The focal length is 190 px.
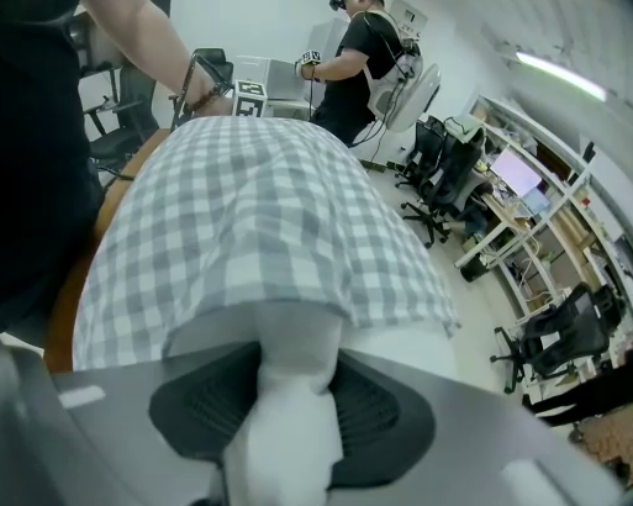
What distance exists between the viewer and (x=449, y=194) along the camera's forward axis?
59.48 inches

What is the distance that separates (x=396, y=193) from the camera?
2.46m

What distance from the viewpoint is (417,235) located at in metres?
1.95

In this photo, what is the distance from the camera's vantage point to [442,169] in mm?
1537

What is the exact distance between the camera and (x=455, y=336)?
1.32 metres

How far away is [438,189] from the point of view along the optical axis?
157.5cm

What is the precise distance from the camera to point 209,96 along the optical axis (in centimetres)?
26.6

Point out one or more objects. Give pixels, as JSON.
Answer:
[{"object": "pillowcase", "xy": [249, 211]}, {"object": "white pillow", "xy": [281, 435]}]

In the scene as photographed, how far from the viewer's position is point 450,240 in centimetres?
217.3
